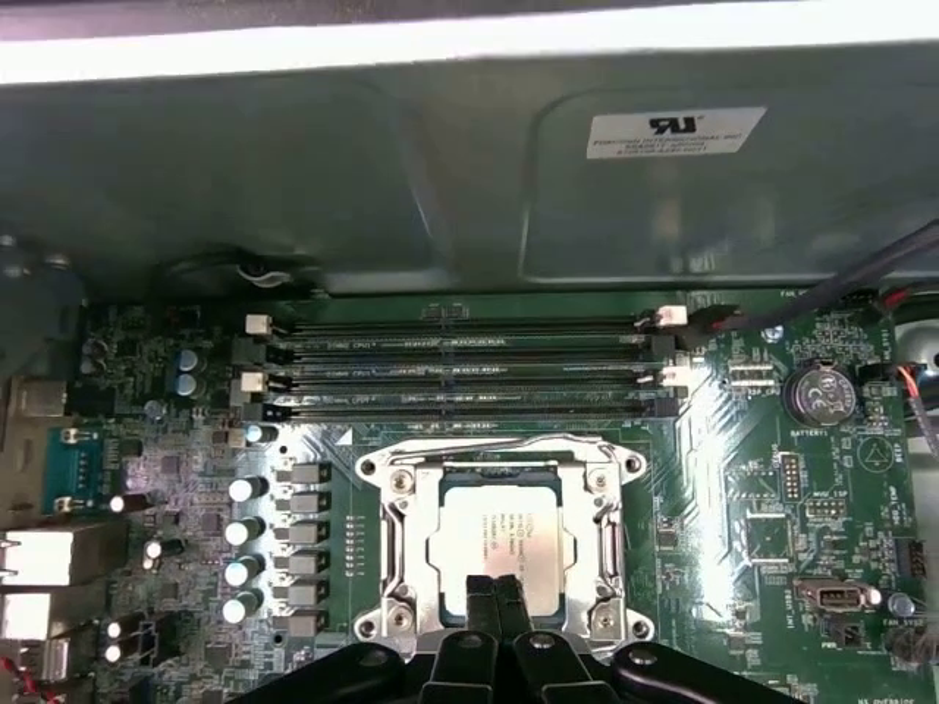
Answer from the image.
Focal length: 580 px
1. What width must the gripper clear to close on the coin battery?
A: 4.4 cm B: 2.4 cm C: 15.4 cm D: 8.2 cm
B: 2.4 cm
2. Could you tell me how far apart the cpu cover seen at (502, 467) and the coin battery seen at (820, 393) really are?
A: 11.3 cm B: 16.3 cm
A: 11.3 cm
3. Depth of the cpu cover from the viewer?
A: 9.5 cm B: 6.4 cm C: 20.3 cm D: 13.9 cm
C: 20.3 cm
